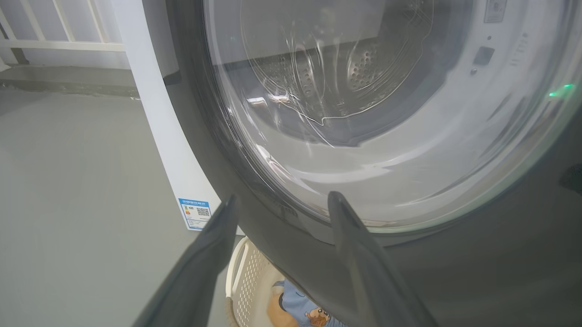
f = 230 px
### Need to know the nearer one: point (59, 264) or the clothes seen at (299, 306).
the clothes seen at (299, 306)

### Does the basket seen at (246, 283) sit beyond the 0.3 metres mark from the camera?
yes

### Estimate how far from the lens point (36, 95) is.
1.190 metres

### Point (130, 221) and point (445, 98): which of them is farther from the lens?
point (130, 221)

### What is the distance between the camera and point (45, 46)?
1.169 metres

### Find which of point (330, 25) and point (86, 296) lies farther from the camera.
point (86, 296)

